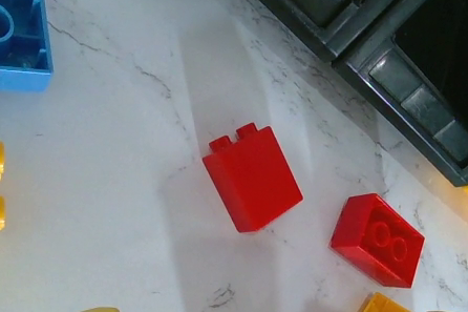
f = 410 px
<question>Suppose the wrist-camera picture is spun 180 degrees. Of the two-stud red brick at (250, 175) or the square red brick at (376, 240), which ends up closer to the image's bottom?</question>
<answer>the two-stud red brick</answer>
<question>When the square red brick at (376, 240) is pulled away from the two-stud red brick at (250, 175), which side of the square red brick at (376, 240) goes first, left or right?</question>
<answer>right</answer>
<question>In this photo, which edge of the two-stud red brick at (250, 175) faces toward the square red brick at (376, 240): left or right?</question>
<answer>right</answer>
